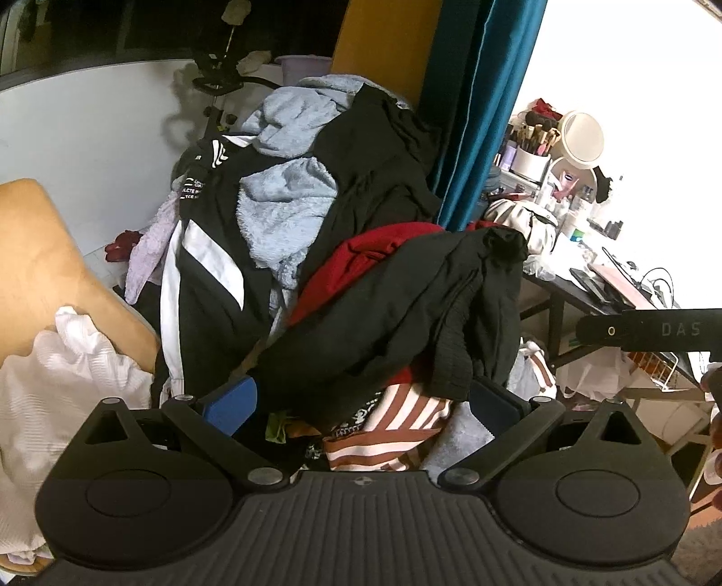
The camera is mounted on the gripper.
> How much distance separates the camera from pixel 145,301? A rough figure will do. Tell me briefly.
I'd estimate 53 centimetres.
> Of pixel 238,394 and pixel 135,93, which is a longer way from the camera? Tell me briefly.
The farther one is pixel 135,93.
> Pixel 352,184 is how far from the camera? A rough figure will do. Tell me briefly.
It's roughly 50 centimetres from the lens.
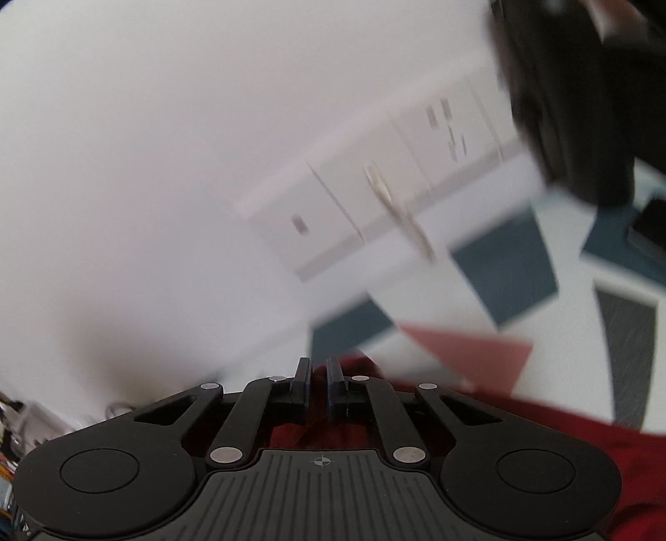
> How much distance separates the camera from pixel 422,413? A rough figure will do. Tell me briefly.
I'd estimate 8 centimetres.
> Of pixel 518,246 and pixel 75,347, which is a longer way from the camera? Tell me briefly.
The farther one is pixel 75,347.
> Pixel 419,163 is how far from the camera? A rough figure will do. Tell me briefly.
It's roughly 26 centimetres from the lens.
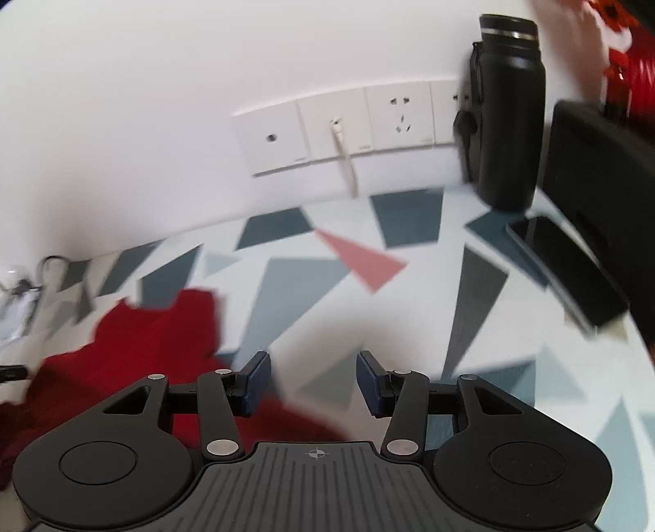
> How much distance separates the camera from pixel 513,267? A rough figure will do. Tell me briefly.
I'd estimate 26 centimetres.
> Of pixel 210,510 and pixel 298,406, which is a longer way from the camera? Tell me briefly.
The farther one is pixel 298,406.
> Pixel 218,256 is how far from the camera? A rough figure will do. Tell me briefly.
It's roughly 38 centimetres from the lens.
